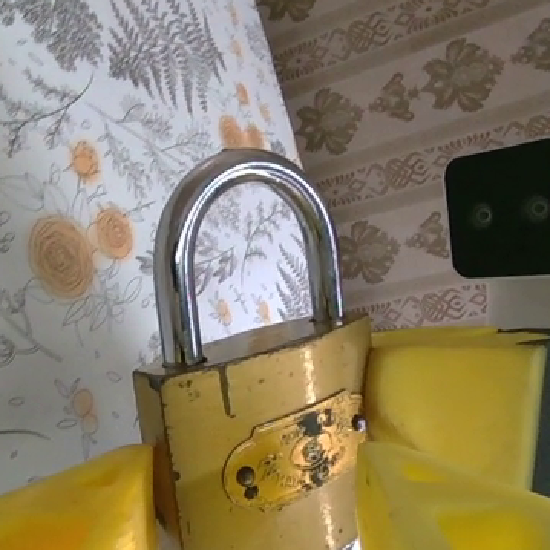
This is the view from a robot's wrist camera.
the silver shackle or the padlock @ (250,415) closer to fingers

the padlock

